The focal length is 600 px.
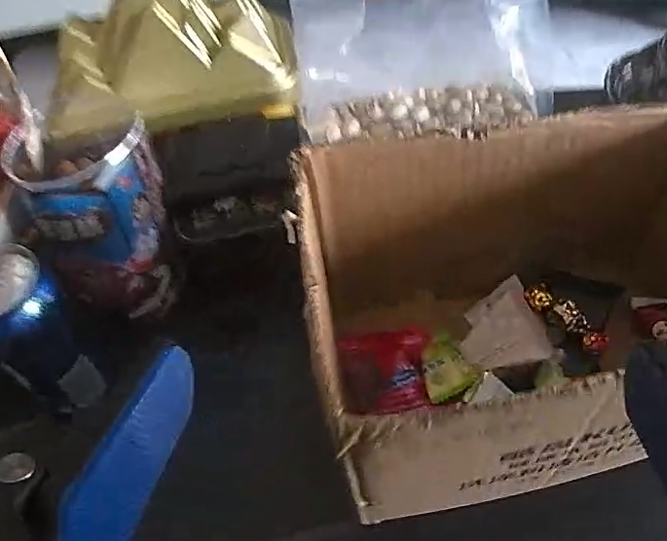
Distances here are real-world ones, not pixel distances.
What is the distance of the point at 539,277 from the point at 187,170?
0.249 meters

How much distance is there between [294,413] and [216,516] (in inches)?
3.24

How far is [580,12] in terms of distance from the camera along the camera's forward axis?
1445 mm

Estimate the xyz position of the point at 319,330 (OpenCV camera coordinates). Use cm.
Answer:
(-0.5, 2.3, 22.5)

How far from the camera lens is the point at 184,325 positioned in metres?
0.417

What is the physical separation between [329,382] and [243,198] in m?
0.214

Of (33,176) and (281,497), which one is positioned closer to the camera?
(281,497)

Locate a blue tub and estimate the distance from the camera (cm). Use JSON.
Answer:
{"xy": [94, 214], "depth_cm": 33.7}

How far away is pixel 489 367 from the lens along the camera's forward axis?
0.334 m

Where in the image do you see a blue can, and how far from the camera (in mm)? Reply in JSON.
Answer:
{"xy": [21, 316], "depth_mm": 302}

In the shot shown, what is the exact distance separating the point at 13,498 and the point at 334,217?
25.8 cm

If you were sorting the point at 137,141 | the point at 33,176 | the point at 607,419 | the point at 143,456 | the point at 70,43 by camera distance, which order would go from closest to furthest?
1. the point at 143,456
2. the point at 607,419
3. the point at 137,141
4. the point at 33,176
5. the point at 70,43

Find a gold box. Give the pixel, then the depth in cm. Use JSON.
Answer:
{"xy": [167, 54], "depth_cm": 40.6}

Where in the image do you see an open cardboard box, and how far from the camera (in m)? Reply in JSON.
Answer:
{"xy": [542, 204], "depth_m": 0.331}

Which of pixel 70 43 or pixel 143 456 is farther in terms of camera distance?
pixel 70 43

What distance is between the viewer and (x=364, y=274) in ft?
1.199

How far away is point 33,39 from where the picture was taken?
4.297ft

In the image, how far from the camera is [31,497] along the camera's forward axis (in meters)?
0.082

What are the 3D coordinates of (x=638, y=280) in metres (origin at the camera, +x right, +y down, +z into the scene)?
(0.211, 0.012, 0.379)

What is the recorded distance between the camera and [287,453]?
350 mm

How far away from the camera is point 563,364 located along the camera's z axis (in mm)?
338
